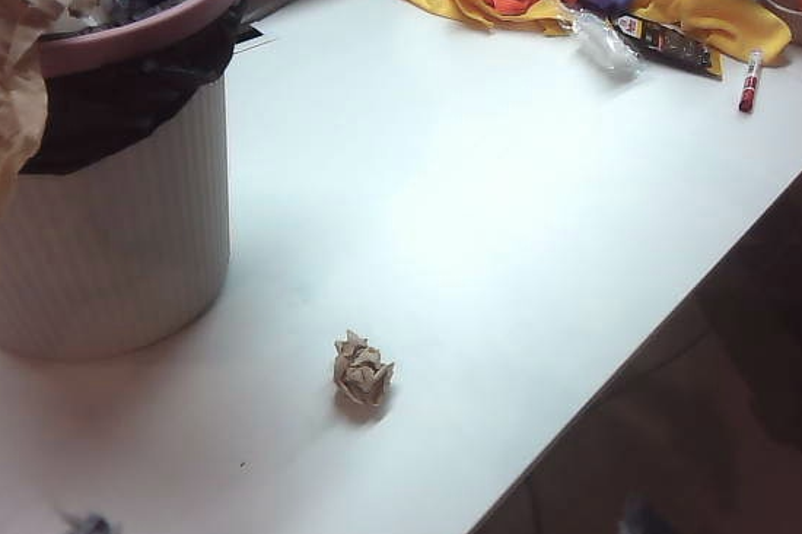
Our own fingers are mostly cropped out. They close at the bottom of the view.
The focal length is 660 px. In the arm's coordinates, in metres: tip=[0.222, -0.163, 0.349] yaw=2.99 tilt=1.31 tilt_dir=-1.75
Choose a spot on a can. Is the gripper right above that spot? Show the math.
Can: at (111, 221)
Going straight down, the gripper lands: below the image
Gap right in the image: about -0.156 m
Gap up in the image: about 0.245 m
Image right, in the arm's axes = (cos(yaw), sin(yaw)) = (cos(2.99), sin(2.99)) = (-0.989, 0.151)
Image up, in the arm's axes = (-sin(yaw), cos(yaw)) = (-0.151, -0.989)
Move = gap right * image right + gap up * image up = -0.156 * (-0.989, 0.151) + 0.245 * (-0.151, -0.989) = (0.117, -0.266) m
Goal = tip + move = (0.222, -0.163) + (0.117, -0.266) = (0.339, -0.429) m
Length of the move = sqrt(0.117^2 + (-0.266)^2) = 0.291 m
Lined up (within 0.02 m)? 0.291 >= 0.02, so no
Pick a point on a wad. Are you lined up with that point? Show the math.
Wad: at (365, 371)
Going straight down, the gripper lands: below the image
Gap right in the image: about -0.006 m
Gap up in the image: about 0.243 m
Image right, in the arm's axes = (cos(yaw), sin(yaw)) = (cos(2.99), sin(2.99)) = (-0.989, 0.151)
Image up, in the arm's axes = (-sin(yaw), cos(yaw)) = (-0.151, -0.989)
Move = gap right * image right + gap up * image up = -0.006 * (-0.989, 0.151) + 0.243 * (-0.151, -0.989) = (-0.031, -0.241) m
Goal = tip + move = (0.222, -0.163) + (-0.031, -0.241) = (0.191, -0.404) m
Length of the move = sqrt((-0.031)^2 + (-0.241)^2) = 0.243 m
Lined up (within 0.02 m)? 0.243 >= 0.02, so no
